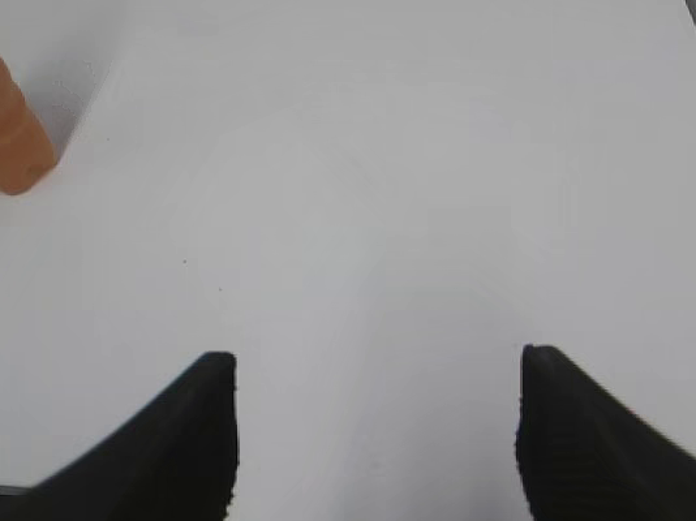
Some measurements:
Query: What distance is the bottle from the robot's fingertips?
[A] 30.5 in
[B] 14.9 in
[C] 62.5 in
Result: [B]
